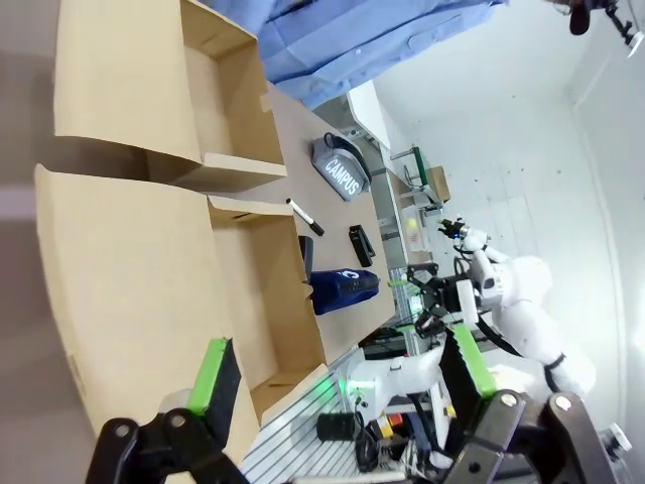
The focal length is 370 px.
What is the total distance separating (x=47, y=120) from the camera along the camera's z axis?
0.269 m

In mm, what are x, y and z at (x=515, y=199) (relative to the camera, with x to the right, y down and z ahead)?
(1876, -468, 3194)

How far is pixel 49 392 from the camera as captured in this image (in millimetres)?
229

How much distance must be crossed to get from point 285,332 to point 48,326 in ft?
1.119

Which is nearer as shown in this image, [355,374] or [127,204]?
[127,204]

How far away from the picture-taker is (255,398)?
43.3cm

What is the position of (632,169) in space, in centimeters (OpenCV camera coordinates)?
(268.5, -67.1, 228.9)

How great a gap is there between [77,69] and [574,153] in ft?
12.747

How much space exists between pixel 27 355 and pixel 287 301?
1.182ft

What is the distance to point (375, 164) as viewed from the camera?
250.6cm

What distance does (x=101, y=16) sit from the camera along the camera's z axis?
8.79 inches

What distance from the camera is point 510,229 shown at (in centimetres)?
321.9

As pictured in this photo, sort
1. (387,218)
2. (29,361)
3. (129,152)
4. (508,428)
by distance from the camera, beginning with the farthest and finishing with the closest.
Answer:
1. (387,218)
2. (129,152)
3. (29,361)
4. (508,428)

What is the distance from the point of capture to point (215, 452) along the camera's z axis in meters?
0.080

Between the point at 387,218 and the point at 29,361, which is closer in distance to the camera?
the point at 29,361

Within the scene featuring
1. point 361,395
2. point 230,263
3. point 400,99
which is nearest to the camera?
point 230,263

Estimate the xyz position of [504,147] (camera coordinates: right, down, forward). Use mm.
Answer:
(1801, -985, 3221)

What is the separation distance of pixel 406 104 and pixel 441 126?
54.2 centimetres

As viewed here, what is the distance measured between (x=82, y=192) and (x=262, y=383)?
384mm

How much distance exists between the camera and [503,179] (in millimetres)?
3237

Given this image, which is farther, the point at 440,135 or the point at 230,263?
the point at 440,135

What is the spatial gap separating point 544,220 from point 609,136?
1062 mm

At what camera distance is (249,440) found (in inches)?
11.89
